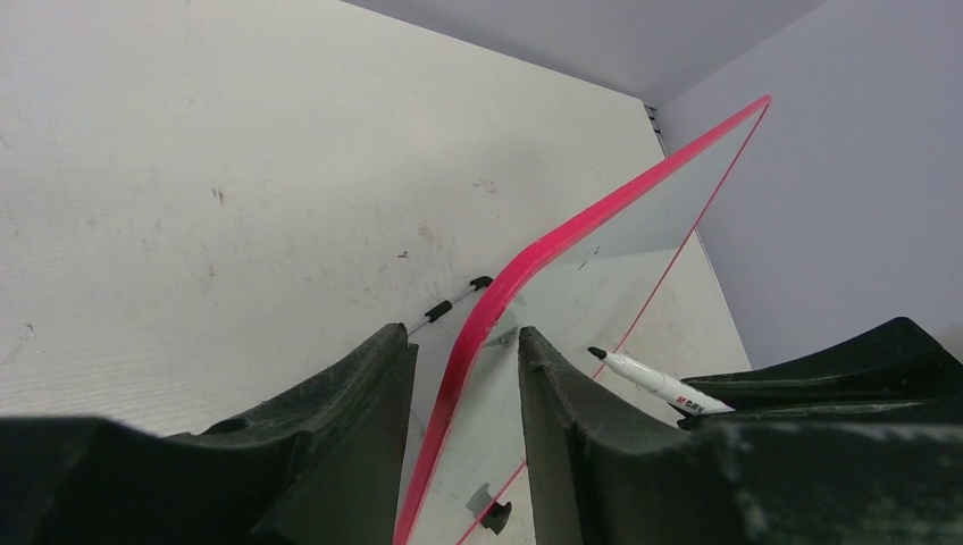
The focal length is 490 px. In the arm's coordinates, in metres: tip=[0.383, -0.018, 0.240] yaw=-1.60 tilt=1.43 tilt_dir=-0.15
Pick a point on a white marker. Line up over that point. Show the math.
White marker: at (673, 391)
Where the gripper would land: (461, 334)
Offset right in the picture ≈ 0.107 m
Offset up in the picture ≈ 0.000 m
Picture right, in the arm's axes = (cos(yaw), sin(yaw)) = (cos(-1.60), sin(-1.60)) = (-0.029, -1.000)
Picture up, in the arm's axes = (-sin(yaw), cos(yaw)) = (1.000, -0.029)
Move = offset right × picture right + offset up × picture up = 0.107 × (-0.029, -1.000) + 0.000 × (1.000, -0.029) = (-0.003, -0.107) m
Target = tip + move = (0.383, -0.018) + (-0.003, -0.107) = (0.380, -0.125) m
Distance to move = √((-0.003)² + (-0.107)²) = 0.107 m
Lined up before moving (within 0.02 m)? 0.107 ≥ 0.02, so no
